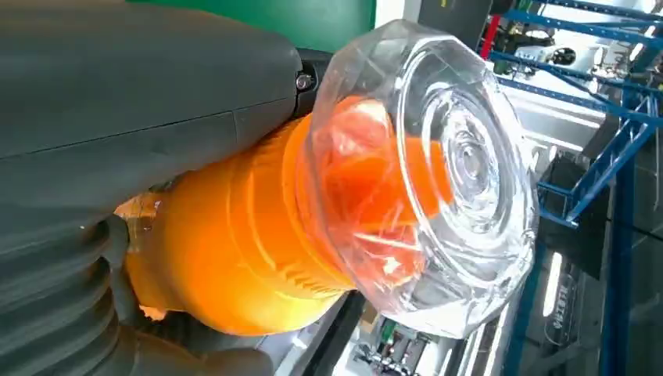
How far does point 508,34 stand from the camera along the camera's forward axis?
386.9cm

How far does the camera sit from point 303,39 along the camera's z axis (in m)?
0.548

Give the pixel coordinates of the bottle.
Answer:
[249, 236]

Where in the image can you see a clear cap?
[438,179]
